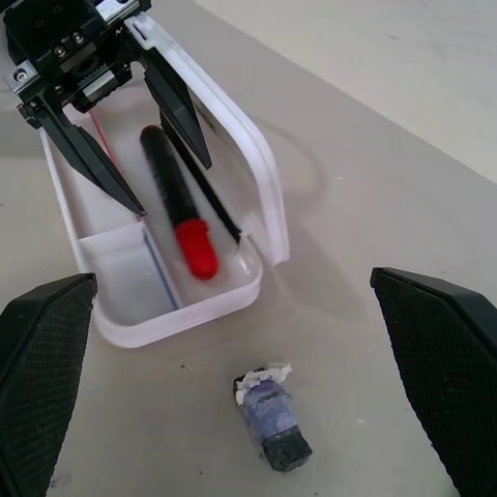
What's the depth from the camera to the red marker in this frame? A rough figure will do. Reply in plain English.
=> 22cm from the camera.
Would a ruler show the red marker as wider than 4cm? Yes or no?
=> no
